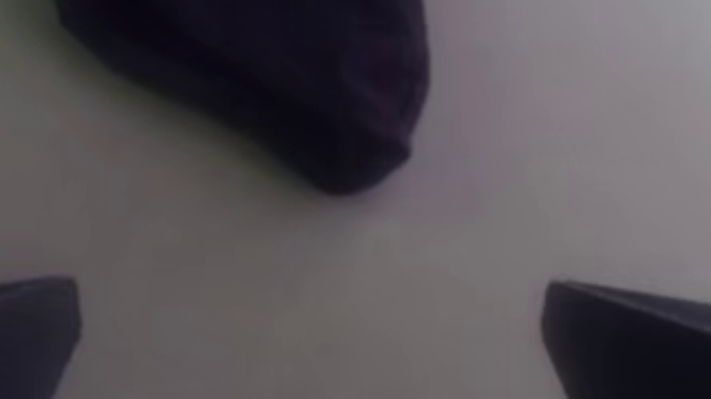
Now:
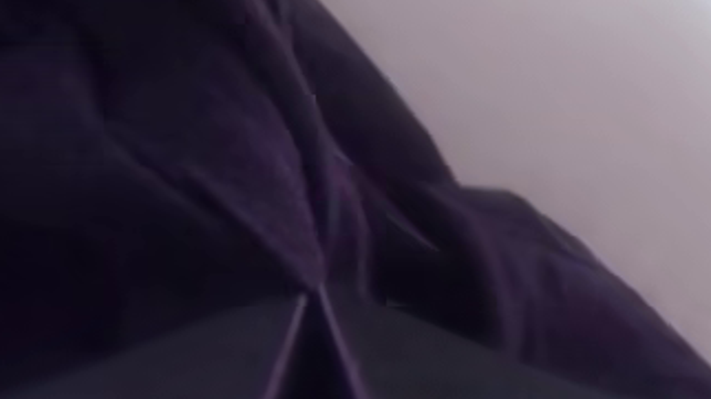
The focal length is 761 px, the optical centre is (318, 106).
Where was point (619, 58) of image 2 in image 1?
out of view
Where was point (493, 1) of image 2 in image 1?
[706, 229]
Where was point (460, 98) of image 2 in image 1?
hidden
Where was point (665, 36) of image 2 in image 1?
out of view
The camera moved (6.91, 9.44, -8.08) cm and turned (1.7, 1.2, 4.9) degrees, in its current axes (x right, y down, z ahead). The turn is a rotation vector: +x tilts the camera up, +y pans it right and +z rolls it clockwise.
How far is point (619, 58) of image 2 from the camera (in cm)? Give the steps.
Same point in image 1: out of view, so can't triangulate
Depth by eye ≈ 35.6 cm
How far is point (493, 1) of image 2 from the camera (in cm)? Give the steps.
Same point in image 1: (706, 229)
Lens distortion: too large to triangulate
Depth by eye ≈ 35.5 cm
